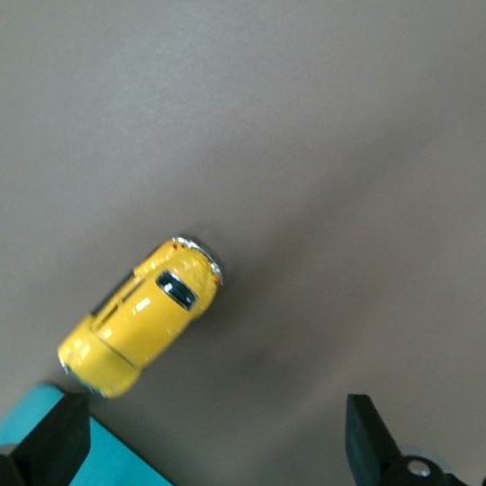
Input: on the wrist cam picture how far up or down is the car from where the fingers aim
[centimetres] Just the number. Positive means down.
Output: -1.3
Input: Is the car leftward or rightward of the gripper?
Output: left
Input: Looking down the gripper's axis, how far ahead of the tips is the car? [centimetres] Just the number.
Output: 7.3
